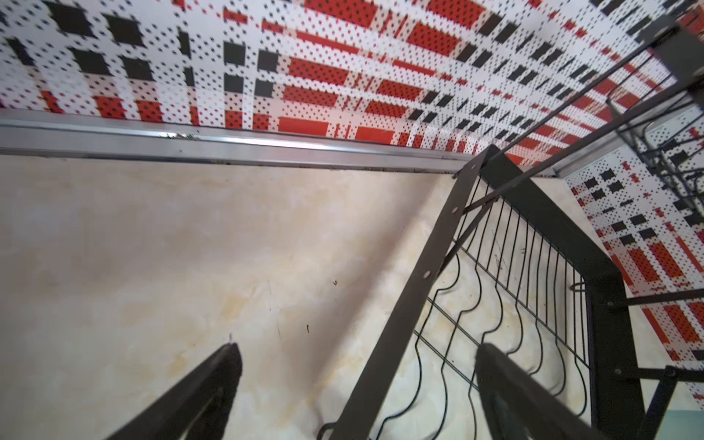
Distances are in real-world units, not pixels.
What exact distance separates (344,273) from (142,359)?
0.168 meters

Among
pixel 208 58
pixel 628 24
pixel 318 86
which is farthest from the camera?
pixel 628 24

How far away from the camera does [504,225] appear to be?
16.47 inches

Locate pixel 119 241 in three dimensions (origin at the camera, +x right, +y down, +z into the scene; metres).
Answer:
(-0.186, 0.017, 0.193)

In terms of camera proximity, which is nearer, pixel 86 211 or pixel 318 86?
pixel 86 211

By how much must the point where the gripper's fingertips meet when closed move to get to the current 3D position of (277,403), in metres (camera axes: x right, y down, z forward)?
(-0.062, 0.085, 0.099)

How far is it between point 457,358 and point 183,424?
0.280 metres

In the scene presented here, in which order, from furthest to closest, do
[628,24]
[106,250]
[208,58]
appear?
[628,24]
[208,58]
[106,250]

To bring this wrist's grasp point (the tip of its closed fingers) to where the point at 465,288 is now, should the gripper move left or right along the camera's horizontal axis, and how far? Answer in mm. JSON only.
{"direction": "right", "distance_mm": 142}

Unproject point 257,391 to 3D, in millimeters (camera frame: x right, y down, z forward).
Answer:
(-77, 126, 191)

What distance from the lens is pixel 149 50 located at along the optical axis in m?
0.214

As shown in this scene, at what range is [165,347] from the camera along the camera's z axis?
18.0cm

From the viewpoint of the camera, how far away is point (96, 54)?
0.207 meters

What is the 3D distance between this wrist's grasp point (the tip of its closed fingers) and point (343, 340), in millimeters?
151

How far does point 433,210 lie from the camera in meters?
0.360

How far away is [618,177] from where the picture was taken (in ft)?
1.853

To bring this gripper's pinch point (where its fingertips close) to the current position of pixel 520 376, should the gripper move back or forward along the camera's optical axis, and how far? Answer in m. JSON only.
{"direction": "back", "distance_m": 0.019}

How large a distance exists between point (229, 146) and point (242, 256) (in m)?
0.131

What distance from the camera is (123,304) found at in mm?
179

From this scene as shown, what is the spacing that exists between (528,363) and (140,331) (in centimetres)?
41.0

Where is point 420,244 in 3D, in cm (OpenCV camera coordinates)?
(8.2, 3.2, 32.2)

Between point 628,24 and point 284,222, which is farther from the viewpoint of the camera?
point 628,24

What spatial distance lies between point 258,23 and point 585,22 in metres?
0.381

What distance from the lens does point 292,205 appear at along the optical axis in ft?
0.880

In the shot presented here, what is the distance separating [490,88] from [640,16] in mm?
177

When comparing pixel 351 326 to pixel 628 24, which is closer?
pixel 351 326

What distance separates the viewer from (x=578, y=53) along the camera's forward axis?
346 mm
